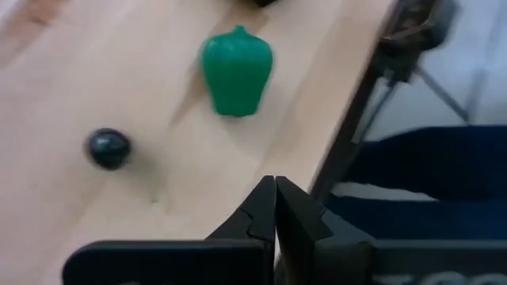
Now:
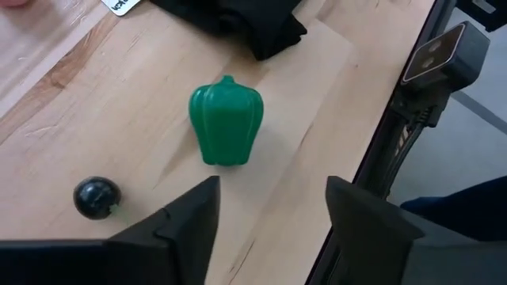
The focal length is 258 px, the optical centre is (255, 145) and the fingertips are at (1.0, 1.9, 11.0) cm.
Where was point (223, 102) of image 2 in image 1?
[243, 54]
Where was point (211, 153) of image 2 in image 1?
[224, 104]
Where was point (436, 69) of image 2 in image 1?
[414, 29]
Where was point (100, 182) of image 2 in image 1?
[111, 134]
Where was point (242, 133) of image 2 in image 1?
[257, 85]
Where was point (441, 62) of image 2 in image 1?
[419, 24]
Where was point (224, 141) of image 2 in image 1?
[240, 93]
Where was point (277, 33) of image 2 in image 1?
out of view
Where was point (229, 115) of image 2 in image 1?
[247, 68]
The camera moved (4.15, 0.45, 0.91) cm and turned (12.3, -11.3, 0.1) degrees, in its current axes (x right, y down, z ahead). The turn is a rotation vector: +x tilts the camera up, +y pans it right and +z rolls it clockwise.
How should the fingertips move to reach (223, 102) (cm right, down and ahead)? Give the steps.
Same point in image 1: (243, 54)
Lens distortion: small
Corrected for the turn = (243, 54) rotated by (-12.3, 11.3, -0.1) degrees = (294, 112)
Shift in x = 294 − 223 = 71 px
Pixels from centre = 294 − 255 = 39 px
Depth = (focal length × move right − pixels from centre × move ahead) ÷ shift = (258 × 4.15 − 39 × 0.91) ÷ 71 = (1070.7 − 35.49) ÷ 71 = 1035.21 ÷ 71 = 14.6 cm
Right of the camera = (x − centre x) × depth ÷ focal length = (223 − 255) × 14.6 ÷ 258 = -1.8 cm
Down from the camera = (y − centre y) × depth ÷ focal length = (102 − 145) × 14.6 ÷ 258 = -2.4 cm
Offset = (right, down, depth) − fingertips = (-1.8, -2.4, 14.6) − (1.0, 1.9, 11.0) = (-2.8, -4.3, 3.6) cm
If I closed now, would that point be between the fingertips? no
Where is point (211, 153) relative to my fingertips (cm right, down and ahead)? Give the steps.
Same point in image 1: (224, 104)
Lens distortion: small
Corrected for the turn = (224, 104) rotated by (-12.3, 11.3, -0.1) degrees = (275, 160)
Shift in x = 275 − 211 = 64 px
Pixels from centre = 275 − 255 = 20 px
Depth = (focal length × move right − pixels from centre × move ahead) ÷ shift = (258 × 4.15 − 20 × 0.91) ÷ 64 = (1070.7 − 18.2) ÷ 64 = 1052.5 ÷ 64 = 16.4 cm
Right of the camera = (x − centre x) × depth ÷ focal length = (211 − 255) × 16.4 ÷ 258 = -2.8 cm
Down from the camera = (y − centre y) × depth ÷ focal length = (153 − 145) × 16.4 ÷ 258 = 0.5 cm
Offset = (right, down, depth) − fingertips = (-2.8, 0.5, 16.4) − (1.0, 1.9, 11.0) = (-3.8, -1.4, 5.4) cm
If I closed now, would that point be between the fingertips? no
